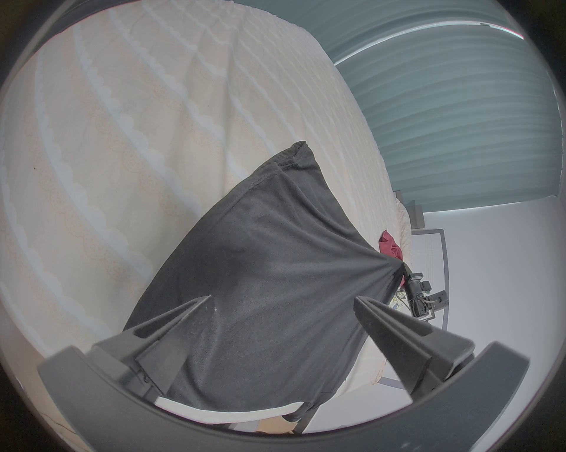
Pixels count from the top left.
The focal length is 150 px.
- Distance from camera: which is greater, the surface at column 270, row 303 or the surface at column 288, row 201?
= surface at column 288, row 201
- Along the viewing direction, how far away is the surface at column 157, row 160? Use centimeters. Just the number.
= 11.6
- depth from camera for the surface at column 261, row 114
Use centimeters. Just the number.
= 21.1
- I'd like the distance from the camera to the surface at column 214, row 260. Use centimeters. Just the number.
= 14.5
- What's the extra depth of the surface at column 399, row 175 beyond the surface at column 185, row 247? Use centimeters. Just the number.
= 119.0
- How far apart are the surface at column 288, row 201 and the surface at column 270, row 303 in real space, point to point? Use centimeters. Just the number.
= 14.3
